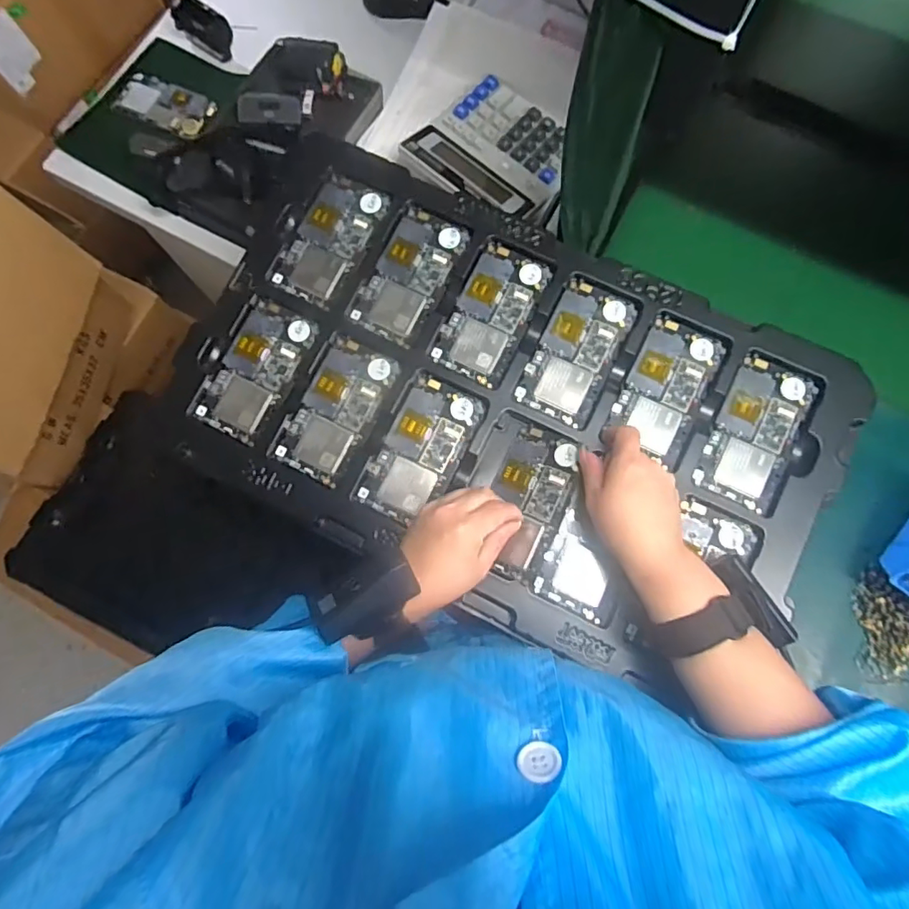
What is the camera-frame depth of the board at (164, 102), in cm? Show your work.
Opposite edges: (120, 87), (206, 126)
Physical size parallel to the image plane ≈ 12.1 cm
Size in the image = √((206 - 120)² + (126 - 87)²) = 94 px
Focal length ≈ 530 px
Depth = focal length × physical size / size in the image = 530 × 12.1 / 94 = 68.2 cm
